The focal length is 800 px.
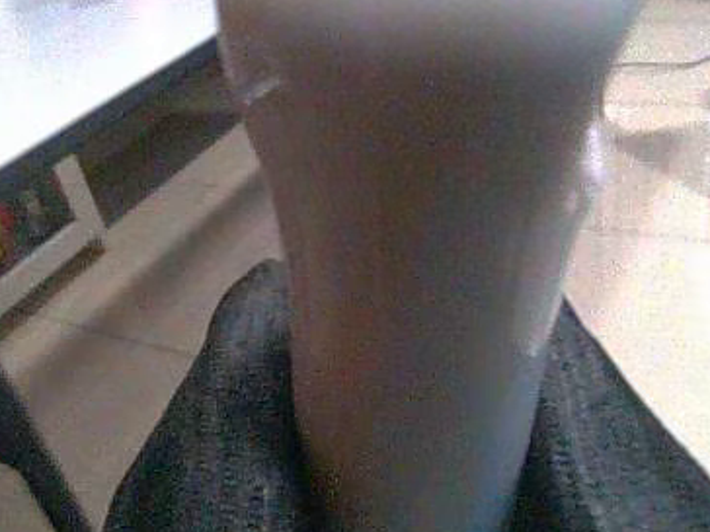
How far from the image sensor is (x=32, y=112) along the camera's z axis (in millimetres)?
537

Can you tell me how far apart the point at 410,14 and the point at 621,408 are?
3.7 cm

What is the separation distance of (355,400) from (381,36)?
0.03 m

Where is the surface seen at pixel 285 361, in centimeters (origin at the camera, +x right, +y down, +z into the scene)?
(-0.6, 0.8, 6.9)

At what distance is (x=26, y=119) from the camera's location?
0.53 metres

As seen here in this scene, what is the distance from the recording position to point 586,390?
2.72 inches

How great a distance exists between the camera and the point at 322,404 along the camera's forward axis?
62 millimetres

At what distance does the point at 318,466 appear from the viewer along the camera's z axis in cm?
6.5

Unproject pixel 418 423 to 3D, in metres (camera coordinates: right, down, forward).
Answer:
(0.005, 0.011, 0.058)

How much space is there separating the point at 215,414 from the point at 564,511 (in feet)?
0.09

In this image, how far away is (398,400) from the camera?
2.26 inches

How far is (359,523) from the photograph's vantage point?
0.212ft

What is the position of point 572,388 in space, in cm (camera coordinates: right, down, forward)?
(1.8, 1.0, 6.9)

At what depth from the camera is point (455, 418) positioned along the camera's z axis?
0.06m

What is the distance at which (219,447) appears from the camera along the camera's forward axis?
0.06 metres
